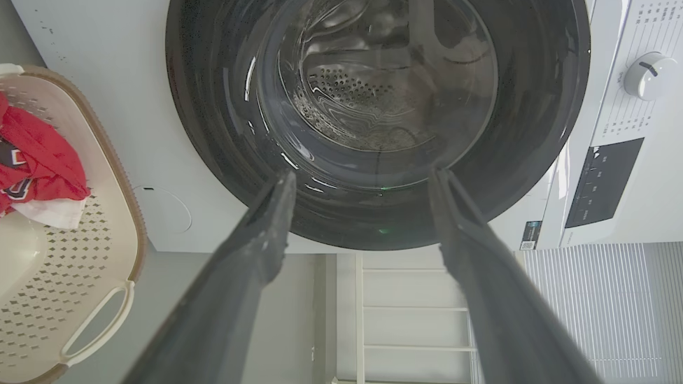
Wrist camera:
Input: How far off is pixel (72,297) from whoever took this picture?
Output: Approx. 46.5 cm.
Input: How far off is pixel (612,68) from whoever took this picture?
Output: Approx. 38.1 cm.
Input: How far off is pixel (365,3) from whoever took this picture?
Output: Approx. 41.0 cm.
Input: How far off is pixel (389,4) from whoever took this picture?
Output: Approx. 40.5 cm.
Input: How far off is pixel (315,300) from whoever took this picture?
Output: Approx. 190.8 cm.
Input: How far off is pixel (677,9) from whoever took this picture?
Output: Approx. 33.7 cm.
